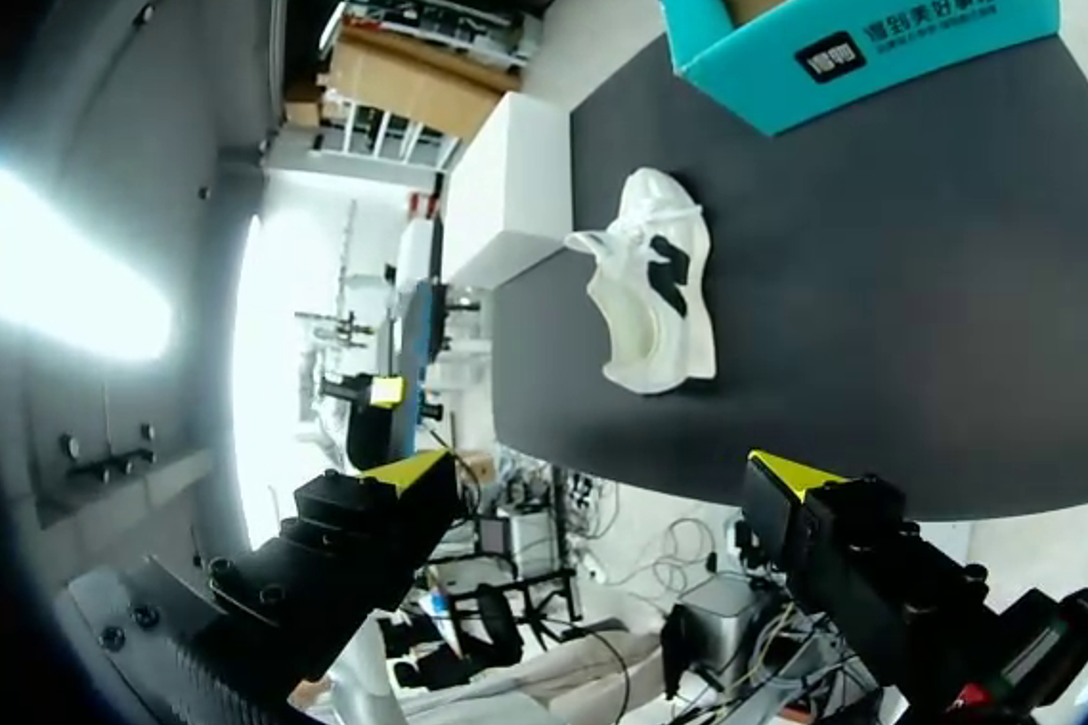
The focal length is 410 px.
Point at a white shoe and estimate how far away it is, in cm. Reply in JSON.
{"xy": [645, 289], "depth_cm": 42.9}
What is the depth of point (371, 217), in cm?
414.0
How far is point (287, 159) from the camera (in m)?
3.570
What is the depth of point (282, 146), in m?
3.521
